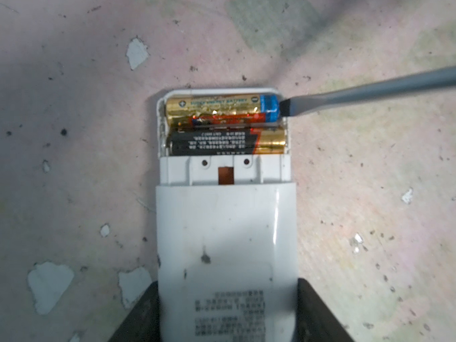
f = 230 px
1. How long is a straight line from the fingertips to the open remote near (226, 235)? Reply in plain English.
The open remote near (226, 235) sits 0.028 m from the gripper's fingertips.
